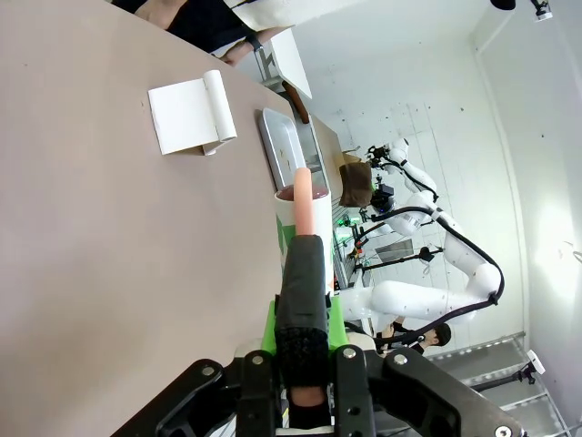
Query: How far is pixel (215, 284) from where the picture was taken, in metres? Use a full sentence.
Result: The distance between the lens and pixel (215, 284) is 0.500 metres.
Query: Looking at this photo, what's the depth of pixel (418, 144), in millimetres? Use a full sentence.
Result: Pixel (418, 144) is at a depth of 3918 millimetres.
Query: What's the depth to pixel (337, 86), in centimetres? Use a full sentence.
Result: The depth of pixel (337, 86) is 409.8 centimetres.
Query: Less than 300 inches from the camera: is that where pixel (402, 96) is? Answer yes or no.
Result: Yes.
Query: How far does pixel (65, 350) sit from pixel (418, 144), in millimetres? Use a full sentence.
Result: The vector from pixel (418, 144) to pixel (65, 350) has a length of 4282 millimetres.
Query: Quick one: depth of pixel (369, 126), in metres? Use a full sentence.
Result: From the lens, pixel (369, 126) is about 4.096 metres away.
